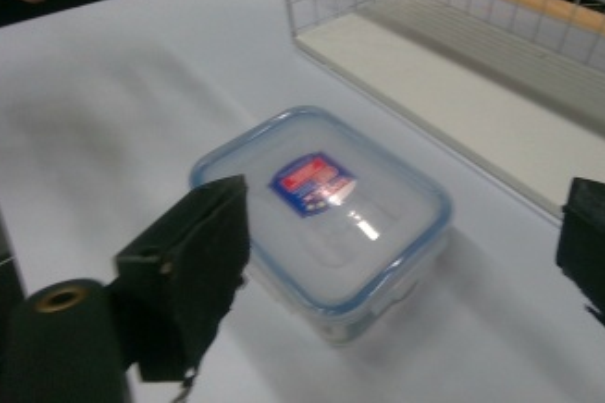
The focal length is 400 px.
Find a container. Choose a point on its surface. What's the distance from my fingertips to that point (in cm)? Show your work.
Where the fingertips would meet: pixel (395, 204), depth ≈ 11.2 cm
Container: pixel (330, 209), depth ≈ 19.3 cm
Ahead = object depth − fingertip depth = 19.3 − 11.2 = 8.1 cm
Right of the fingertips ≈ -2.5 cm
Down from the fingertips ≈ 0.7 cm
Distance = √(ahead² + right² + down²) = √(8.1² + (-2.5)² + 0.7²) = 8.5 cm
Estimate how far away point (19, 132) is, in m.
0.314
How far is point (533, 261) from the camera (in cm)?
23.0
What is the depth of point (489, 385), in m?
0.186
